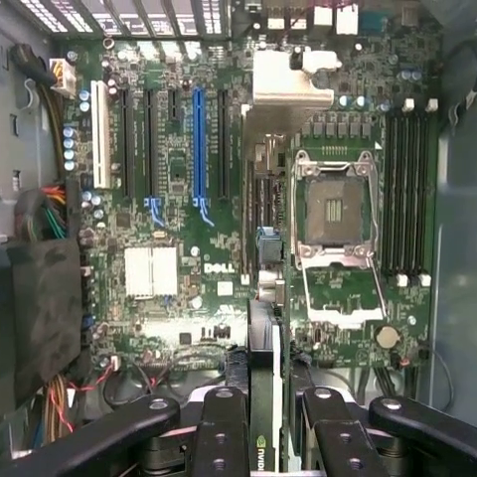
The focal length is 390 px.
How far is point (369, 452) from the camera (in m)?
0.077
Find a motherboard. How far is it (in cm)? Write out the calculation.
Pixel: (193, 233)
Edge pixels: (82, 193), (433, 188)
Size in pixels = √((433 - 82)² + (193 - 188)²) = 351 px
Actual size ≈ 30.1 cm
Distance = focal length × actual size / size in pixels = 390 × 30.1 / 351 = 33.4 cm
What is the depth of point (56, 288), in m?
0.274
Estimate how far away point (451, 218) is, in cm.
32.2
